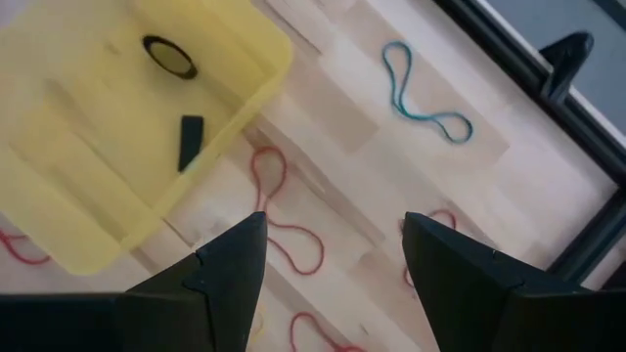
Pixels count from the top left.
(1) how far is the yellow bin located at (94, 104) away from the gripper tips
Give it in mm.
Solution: ~316 mm
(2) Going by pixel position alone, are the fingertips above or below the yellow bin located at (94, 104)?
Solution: below
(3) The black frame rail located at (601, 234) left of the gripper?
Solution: no
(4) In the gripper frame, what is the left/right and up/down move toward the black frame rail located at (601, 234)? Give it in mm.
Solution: right 281 mm and down 111 mm
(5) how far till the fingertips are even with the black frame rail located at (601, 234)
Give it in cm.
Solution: ~18.1 cm
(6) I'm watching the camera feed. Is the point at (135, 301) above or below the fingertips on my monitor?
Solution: below
